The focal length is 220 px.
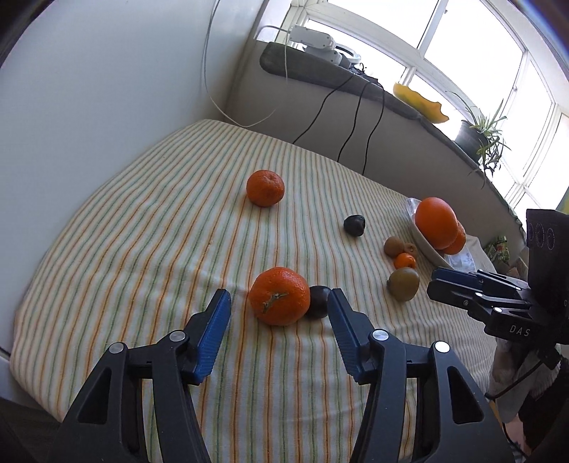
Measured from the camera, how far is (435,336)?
0.171 metres

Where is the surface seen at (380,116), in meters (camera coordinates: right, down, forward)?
(0.251, -0.301, 0.447)

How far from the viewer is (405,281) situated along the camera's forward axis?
18.0 centimetres

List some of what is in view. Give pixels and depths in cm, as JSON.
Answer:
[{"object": "sill", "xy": [356, 86], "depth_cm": 40.8}, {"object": "large tangerine", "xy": [279, 296], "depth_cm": 12.3}, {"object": "striped cloth", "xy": [160, 232], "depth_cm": 15.7}, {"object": "dark plum", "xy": [318, 302], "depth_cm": 14.4}]

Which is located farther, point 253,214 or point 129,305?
point 253,214

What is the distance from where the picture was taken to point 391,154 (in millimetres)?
520

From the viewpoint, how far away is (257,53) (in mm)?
383

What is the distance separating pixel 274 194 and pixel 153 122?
18.6 cm

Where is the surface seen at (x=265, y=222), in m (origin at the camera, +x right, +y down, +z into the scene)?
(-0.015, -0.013, 0.211)

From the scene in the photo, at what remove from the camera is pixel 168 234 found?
15.8 centimetres

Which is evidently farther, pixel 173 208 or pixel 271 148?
pixel 271 148

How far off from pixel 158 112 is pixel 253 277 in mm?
239

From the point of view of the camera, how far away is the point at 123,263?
124 mm

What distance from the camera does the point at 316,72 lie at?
403 millimetres

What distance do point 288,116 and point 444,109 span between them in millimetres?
1285

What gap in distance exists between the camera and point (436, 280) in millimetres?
149

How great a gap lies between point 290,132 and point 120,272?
0.490 meters

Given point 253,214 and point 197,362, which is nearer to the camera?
point 197,362
